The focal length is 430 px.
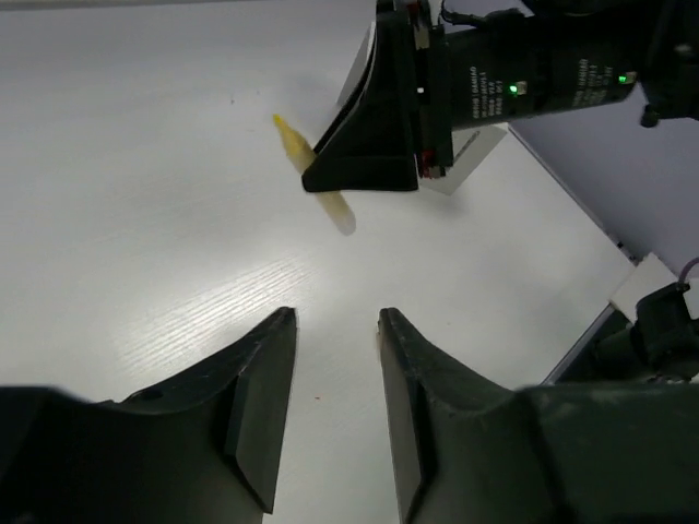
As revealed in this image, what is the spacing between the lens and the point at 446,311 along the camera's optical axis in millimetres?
502

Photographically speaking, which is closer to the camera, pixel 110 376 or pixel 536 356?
pixel 110 376

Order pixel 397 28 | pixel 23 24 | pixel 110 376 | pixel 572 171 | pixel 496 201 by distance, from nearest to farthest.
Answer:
pixel 397 28 → pixel 110 376 → pixel 23 24 → pixel 496 201 → pixel 572 171

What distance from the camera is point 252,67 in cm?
58.3

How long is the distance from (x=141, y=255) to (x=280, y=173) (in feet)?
0.616

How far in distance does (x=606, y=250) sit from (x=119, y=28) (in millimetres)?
774

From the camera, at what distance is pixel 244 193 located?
47.4cm

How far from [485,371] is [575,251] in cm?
30.1

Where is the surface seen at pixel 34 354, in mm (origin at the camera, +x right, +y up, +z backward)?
(-244, -66, -324)

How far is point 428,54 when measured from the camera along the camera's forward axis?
0.720 feet

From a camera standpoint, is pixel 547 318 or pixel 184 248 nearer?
pixel 184 248

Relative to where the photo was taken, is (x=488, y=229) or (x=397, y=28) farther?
(x=488, y=229)

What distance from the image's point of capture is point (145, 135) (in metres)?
0.461

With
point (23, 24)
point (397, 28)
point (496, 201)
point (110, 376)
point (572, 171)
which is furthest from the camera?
point (572, 171)

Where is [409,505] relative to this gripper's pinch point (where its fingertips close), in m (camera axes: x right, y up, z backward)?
(0.017, -0.030, 0.067)

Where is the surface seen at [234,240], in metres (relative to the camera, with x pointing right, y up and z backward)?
(-0.122, 0.028, -0.440)

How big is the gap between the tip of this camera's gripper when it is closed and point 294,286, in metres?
0.297

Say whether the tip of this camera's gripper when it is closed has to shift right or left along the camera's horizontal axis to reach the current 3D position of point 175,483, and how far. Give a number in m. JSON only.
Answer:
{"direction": "left", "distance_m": 0.019}

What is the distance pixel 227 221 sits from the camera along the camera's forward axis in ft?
1.472

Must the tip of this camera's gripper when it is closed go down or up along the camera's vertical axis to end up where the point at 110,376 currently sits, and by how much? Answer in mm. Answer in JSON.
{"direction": "down", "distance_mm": 70}

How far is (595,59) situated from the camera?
0.224 m

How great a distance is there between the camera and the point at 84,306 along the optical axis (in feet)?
1.164

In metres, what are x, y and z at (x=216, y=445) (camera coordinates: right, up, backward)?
(-0.022, -0.029, -0.070)

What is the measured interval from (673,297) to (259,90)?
550 mm

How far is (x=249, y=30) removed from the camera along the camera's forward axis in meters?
0.621

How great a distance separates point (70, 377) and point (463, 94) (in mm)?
345

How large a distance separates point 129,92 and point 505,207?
524 millimetres
